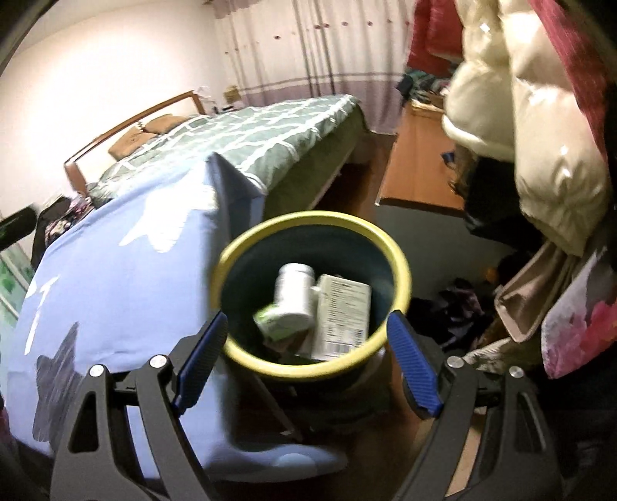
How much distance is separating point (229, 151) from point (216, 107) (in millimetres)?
2512

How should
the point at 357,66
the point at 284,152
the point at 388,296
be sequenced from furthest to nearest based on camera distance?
the point at 357,66
the point at 284,152
the point at 388,296

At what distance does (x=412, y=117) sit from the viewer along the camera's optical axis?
43.61 inches

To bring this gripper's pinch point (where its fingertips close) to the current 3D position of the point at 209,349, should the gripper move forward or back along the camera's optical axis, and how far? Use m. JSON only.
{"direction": "back", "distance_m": 0.042}

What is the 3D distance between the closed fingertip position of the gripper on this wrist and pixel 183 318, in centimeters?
12.1

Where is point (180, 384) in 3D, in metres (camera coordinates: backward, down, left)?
(-0.062, 0.044, 0.042)

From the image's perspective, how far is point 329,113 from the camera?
130.9 cm

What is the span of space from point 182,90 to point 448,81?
116.81 inches

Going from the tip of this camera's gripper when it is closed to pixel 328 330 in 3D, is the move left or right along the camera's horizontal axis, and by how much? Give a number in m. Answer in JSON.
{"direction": "right", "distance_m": 0.027}

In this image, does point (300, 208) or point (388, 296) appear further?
point (300, 208)

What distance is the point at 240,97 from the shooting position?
2.81 m

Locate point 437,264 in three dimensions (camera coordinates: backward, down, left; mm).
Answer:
(-606, 35, -377)

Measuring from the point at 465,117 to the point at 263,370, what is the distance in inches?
13.98

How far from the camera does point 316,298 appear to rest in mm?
326

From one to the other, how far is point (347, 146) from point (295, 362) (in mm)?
1584

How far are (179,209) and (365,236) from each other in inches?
11.00

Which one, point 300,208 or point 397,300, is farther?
point 300,208

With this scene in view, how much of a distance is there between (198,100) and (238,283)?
3244mm

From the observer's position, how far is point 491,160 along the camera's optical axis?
22.8 cm

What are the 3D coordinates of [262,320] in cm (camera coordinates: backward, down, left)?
(-31.0, 9.4, 6.0)

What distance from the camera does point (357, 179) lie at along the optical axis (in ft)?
6.07

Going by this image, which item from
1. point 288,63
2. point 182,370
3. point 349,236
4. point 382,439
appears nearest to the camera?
point 182,370

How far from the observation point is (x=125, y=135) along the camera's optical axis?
1.69 meters

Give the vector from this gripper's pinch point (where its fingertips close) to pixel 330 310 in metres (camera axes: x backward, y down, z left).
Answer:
(-0.180, 0.041, -0.031)

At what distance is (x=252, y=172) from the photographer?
790 millimetres

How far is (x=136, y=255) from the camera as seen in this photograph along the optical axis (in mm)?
267
